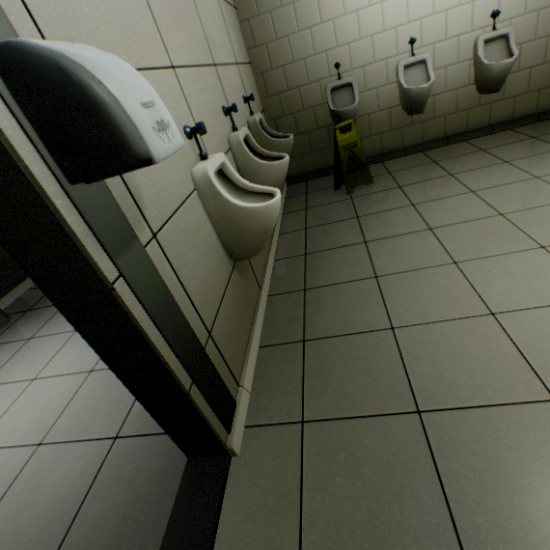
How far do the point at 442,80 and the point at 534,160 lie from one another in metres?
1.41

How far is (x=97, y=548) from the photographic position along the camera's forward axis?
1214 millimetres

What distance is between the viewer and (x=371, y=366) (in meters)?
1.53

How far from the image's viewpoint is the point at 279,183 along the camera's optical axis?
233cm

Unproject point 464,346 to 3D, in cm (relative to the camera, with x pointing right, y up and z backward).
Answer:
(92, -35, -146)

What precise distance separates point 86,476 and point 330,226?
8.14 ft

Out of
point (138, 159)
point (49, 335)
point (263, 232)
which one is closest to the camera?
point (138, 159)

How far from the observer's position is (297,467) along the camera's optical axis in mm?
1240

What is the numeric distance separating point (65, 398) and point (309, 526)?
5.67 feet

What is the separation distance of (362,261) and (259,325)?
925 mm

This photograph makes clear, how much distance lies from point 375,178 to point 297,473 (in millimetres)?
3240

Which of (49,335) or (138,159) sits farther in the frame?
(49,335)

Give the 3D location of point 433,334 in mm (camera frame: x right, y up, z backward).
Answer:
(824, -308, -1577)

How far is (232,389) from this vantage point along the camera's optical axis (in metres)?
1.46

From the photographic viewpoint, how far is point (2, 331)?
3.08 m

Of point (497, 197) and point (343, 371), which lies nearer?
point (343, 371)

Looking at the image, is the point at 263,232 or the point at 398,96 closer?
the point at 263,232

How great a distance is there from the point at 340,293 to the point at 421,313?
1.72ft

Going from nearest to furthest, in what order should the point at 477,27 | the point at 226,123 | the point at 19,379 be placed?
the point at 226,123 < the point at 19,379 < the point at 477,27

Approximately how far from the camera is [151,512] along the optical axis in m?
1.26

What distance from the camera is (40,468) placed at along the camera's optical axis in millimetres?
1608

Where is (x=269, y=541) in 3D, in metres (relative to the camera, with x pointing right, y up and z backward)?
(-0.02, -0.93, -1.07)

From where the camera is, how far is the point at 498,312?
5.16ft
